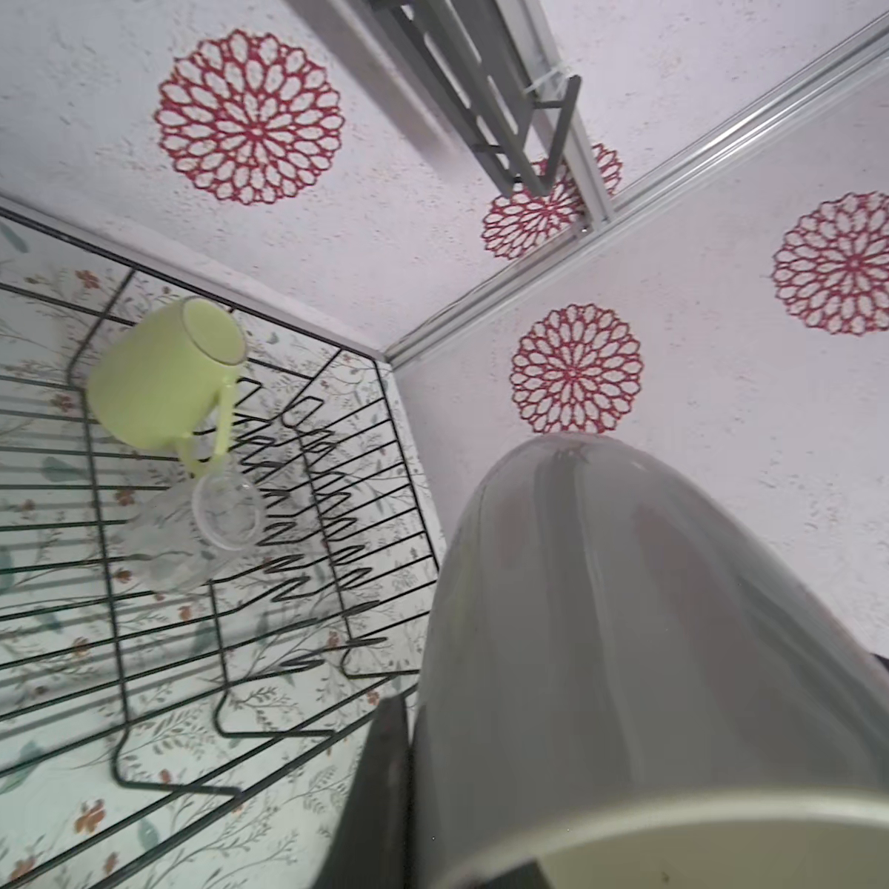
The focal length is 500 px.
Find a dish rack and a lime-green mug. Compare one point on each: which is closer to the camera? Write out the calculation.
Dish rack: at (27, 720), depth ≈ 28.9 cm
Lime-green mug: at (165, 375), depth ≈ 33.8 cm
Depths: 28.9 < 33.8
Closer to the camera: dish rack
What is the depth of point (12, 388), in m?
0.351
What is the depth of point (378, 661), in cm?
54.3
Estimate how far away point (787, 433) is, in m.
0.633
